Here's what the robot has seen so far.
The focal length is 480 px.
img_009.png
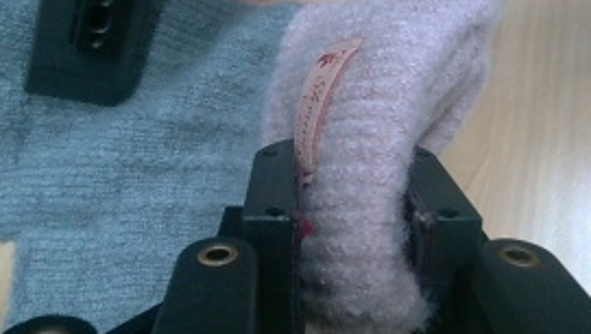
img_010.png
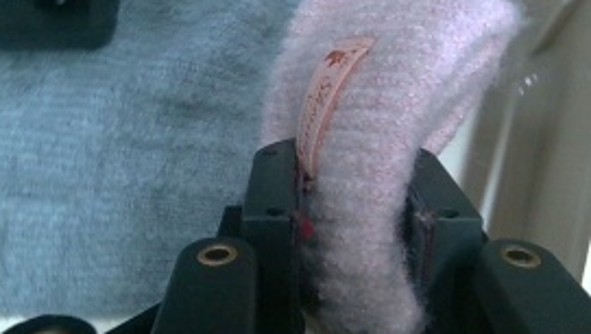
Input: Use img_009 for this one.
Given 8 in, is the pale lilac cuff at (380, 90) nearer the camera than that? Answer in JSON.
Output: {"result": true}
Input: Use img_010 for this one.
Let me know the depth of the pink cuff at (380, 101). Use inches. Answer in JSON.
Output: {"result_in": 3.6}
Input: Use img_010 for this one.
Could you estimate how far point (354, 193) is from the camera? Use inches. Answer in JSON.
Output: {"result_in": 3.5}
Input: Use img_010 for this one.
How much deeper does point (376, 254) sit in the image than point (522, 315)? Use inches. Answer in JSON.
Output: {"result_in": 0.9}
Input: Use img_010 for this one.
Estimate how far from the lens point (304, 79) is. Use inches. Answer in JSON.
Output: {"result_in": 4.4}
